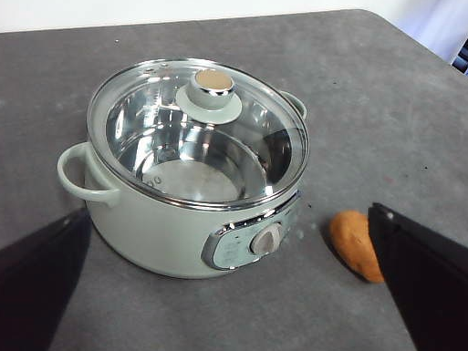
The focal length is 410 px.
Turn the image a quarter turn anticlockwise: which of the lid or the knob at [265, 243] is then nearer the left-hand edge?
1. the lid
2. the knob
1
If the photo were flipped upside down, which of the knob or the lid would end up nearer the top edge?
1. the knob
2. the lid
1
